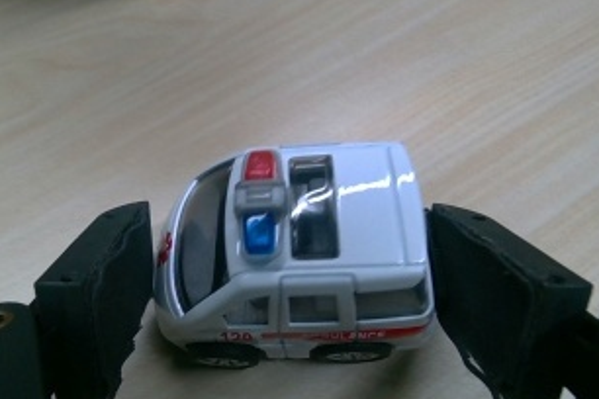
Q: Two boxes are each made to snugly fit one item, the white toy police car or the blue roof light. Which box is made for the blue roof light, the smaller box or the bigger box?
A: the smaller box
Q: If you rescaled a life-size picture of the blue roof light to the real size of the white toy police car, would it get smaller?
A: no
